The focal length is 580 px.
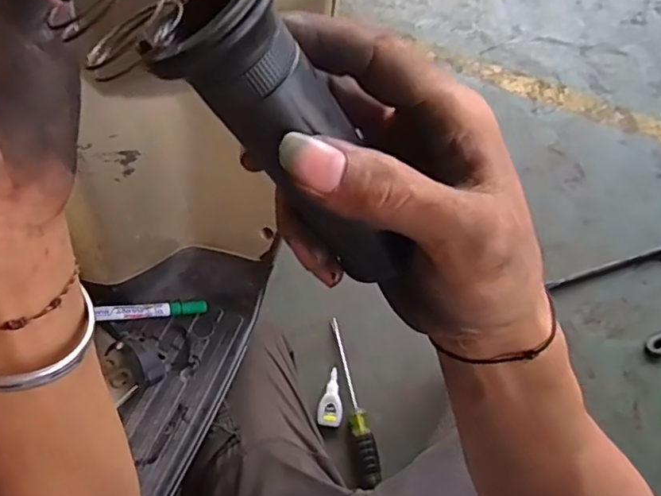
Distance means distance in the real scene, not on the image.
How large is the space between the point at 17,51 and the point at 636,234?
105.2cm

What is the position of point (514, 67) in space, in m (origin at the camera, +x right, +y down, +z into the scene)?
(0.337, -0.339, 1.176)

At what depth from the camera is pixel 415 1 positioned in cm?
125.2

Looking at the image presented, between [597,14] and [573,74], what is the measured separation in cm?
15.0

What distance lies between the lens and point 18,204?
0.522 feet

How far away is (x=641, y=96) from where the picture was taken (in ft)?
3.810

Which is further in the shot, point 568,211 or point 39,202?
point 568,211

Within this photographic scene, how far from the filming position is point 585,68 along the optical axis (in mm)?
1168

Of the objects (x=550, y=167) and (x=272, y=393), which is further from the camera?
(x=550, y=167)

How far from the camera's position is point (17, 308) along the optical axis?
17.7 cm

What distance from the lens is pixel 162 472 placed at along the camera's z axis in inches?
21.86

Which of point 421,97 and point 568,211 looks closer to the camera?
point 421,97

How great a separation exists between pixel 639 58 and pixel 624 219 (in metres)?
0.349

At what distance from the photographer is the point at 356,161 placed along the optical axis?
180 mm

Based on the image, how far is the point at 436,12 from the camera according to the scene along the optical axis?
48.57 inches

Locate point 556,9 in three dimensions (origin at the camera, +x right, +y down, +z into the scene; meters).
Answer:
(0.432, -0.464, 1.238)

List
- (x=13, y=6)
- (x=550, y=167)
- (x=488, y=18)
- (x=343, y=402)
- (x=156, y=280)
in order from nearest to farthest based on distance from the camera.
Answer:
(x=13, y=6) → (x=156, y=280) → (x=343, y=402) → (x=550, y=167) → (x=488, y=18)

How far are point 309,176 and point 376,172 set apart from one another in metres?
0.020

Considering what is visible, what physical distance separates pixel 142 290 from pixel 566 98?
34.41 inches

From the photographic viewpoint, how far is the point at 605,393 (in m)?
0.915

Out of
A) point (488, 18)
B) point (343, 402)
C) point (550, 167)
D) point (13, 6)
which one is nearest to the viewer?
point (13, 6)

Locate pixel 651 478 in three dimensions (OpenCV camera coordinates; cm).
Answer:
(44.9, 33.0, 87.9)

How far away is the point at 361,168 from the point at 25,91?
0.101 m
